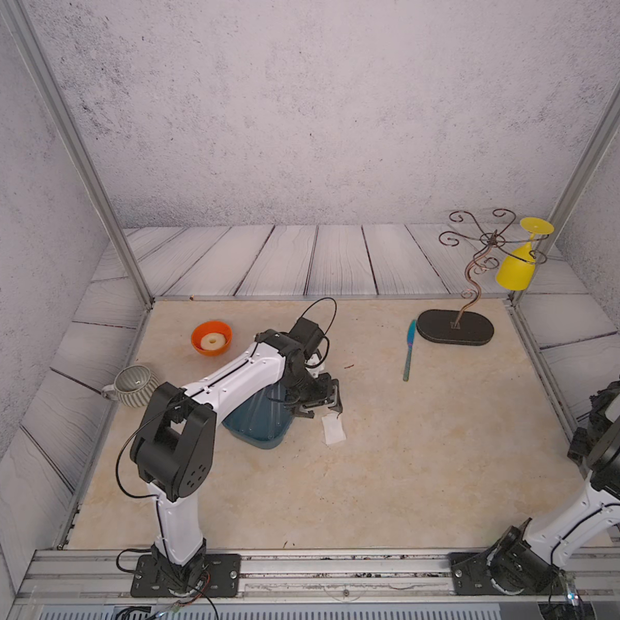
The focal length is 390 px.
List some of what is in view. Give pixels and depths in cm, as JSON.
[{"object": "white wiping cloth", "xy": [332, 429], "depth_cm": 92.9}, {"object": "black metal scroll stand", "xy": [461, 326], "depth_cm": 113.3}, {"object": "cream ring donut", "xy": [210, 341], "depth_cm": 107.7}, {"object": "aluminium front rail", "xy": [52, 574], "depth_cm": 75.6}, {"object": "grey striped ceramic mug", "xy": [127, 388], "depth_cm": 100.8}, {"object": "yellow plastic goblet", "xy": [515, 272], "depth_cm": 99.0}]
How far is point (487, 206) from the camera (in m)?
1.04
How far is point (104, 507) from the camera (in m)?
0.83
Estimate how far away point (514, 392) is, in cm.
101.8
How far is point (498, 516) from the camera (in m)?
0.82
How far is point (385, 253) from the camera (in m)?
1.16
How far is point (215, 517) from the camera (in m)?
0.82
